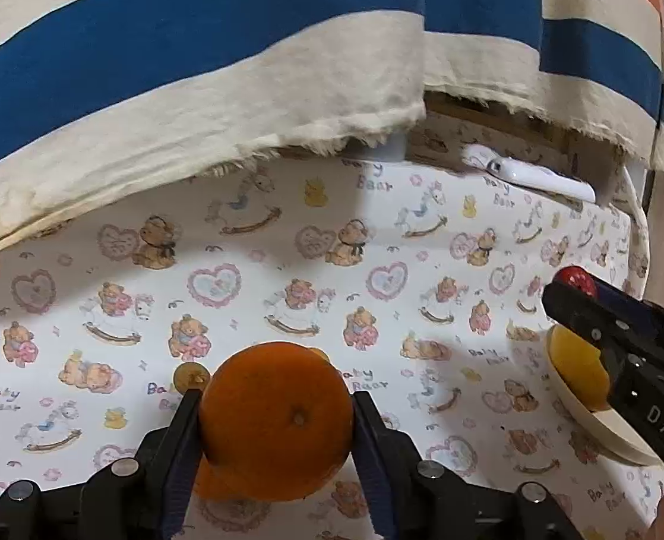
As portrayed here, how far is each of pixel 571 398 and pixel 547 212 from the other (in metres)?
0.182

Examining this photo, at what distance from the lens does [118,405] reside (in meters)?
0.191

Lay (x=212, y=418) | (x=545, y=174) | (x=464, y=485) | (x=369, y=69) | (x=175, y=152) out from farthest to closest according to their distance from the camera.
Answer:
(x=545, y=174), (x=175, y=152), (x=369, y=69), (x=212, y=418), (x=464, y=485)

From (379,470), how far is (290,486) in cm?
2.9

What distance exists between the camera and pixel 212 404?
0.092 metres

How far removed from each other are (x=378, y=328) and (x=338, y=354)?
41 mm

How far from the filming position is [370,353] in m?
0.280

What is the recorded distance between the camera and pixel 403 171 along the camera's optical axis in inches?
9.96

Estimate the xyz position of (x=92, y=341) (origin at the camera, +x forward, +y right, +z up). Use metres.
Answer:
(0.209, -0.163, -0.047)

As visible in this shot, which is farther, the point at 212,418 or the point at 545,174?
the point at 545,174

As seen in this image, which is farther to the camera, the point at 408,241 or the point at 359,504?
the point at 408,241

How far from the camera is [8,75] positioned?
0.334 feet

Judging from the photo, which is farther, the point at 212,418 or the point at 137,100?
the point at 137,100

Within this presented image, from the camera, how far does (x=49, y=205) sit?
0.126 m

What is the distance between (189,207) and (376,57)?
0.142 m

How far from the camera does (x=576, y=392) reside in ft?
0.726

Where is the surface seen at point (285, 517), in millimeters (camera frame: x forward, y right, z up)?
(146, -18, -119)

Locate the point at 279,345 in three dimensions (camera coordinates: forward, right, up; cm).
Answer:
(10.9, -1.6, -2.3)

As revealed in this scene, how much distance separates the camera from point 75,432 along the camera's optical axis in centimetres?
16.2

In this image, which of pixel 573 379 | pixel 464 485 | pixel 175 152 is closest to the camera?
pixel 464 485

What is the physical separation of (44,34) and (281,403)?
190 mm

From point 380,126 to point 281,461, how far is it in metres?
0.114

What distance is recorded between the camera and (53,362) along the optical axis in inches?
7.66
